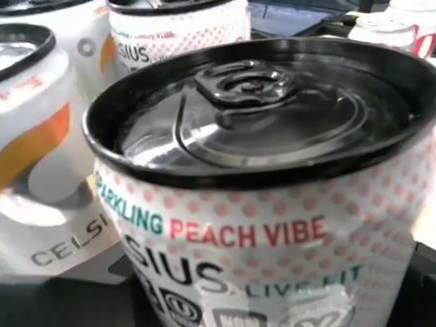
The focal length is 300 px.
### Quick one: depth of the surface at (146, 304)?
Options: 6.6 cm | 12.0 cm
6.6 cm

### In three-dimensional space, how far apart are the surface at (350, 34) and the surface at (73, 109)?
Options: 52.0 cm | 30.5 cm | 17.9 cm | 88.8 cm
30.5 cm

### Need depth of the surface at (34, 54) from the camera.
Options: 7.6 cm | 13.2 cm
7.6 cm

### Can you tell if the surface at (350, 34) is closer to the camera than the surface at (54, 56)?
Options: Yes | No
No

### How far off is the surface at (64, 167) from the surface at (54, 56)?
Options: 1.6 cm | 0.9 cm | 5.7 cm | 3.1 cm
3.1 cm

